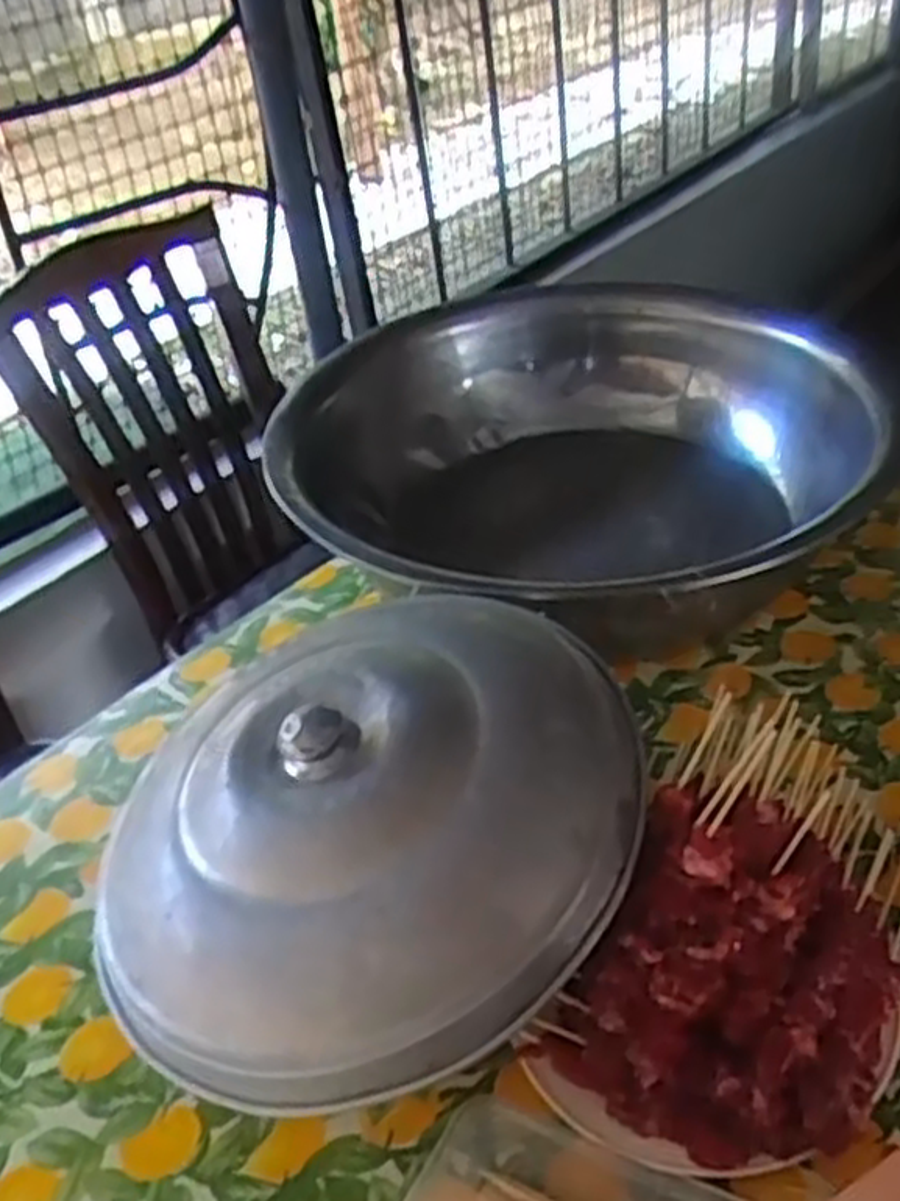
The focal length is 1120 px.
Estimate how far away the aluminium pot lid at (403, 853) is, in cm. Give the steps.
Edge pixels: (102, 857), (635, 853)
True size: about 33.0 cm
Apparent size = sqrt((635 - 102)^2 + (857 - 853)^2) = 533 px
Distance = focal length * true size / apparent size = 1120 * 33.0 / 533 = 69.3 cm
